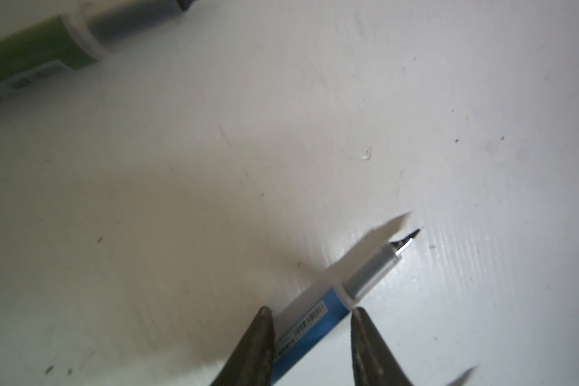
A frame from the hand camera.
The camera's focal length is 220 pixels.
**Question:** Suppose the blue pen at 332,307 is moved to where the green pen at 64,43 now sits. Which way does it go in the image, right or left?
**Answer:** left

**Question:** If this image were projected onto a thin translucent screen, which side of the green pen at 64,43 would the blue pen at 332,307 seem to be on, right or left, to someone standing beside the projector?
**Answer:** right

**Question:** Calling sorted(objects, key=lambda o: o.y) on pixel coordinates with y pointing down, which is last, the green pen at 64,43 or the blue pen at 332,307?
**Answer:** the blue pen

